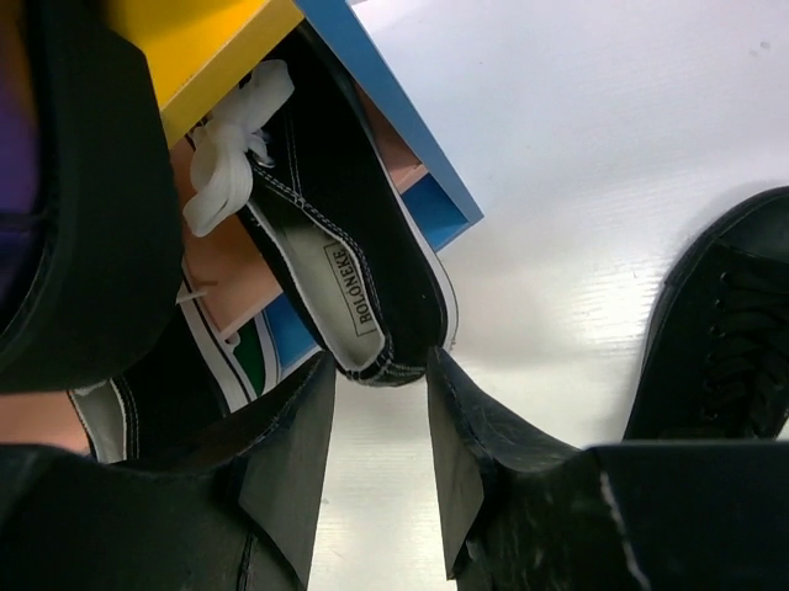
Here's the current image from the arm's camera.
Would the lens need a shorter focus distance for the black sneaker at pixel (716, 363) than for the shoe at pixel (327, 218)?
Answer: No.
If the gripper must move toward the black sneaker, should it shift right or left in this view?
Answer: Right.
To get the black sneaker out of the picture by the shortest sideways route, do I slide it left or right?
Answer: Right.
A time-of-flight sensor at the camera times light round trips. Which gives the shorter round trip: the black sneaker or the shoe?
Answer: The shoe.
